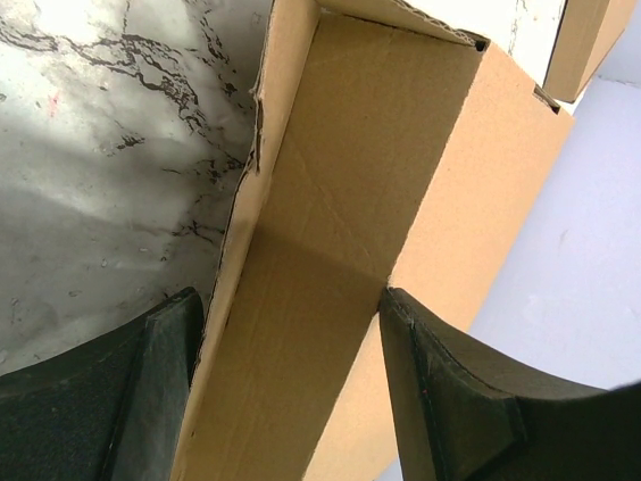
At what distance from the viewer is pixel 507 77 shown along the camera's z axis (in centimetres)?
14.0

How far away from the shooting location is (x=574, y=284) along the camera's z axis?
0.65 metres

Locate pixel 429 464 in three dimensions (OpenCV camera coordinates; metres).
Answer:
(0.022, 0.045, 0.088)

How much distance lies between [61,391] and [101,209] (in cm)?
6.8

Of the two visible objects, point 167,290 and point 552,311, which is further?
point 552,311

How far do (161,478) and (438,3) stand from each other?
222 millimetres

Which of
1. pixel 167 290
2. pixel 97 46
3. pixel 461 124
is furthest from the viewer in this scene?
pixel 167 290

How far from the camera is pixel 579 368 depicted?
24.69 inches

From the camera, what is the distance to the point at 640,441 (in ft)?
0.12

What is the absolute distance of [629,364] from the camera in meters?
0.61

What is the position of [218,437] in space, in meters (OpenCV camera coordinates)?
(-0.042, 0.082, 0.183)

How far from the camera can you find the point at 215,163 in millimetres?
146

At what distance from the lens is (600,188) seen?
668mm

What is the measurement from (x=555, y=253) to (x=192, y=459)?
0.63 m

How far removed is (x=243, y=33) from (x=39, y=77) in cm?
6.0

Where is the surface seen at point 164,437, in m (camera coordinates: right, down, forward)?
(-0.038, 0.048, 0.106)

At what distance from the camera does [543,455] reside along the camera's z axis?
0.170 ft

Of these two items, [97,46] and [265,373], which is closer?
[97,46]

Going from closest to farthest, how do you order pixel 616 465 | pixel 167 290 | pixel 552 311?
pixel 616 465
pixel 167 290
pixel 552 311

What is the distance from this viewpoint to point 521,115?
0.565 ft

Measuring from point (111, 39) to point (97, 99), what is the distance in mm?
14

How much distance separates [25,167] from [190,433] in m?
0.13

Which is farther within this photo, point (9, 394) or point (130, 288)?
point (130, 288)
